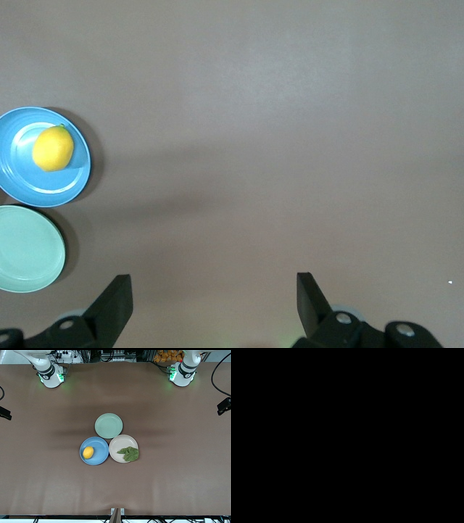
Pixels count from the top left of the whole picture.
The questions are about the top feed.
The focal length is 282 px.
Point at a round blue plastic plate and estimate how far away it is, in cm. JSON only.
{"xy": [22, 192], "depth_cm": 57.7}
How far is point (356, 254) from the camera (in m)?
0.638
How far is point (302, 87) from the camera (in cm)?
55.3
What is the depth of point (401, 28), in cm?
53.2
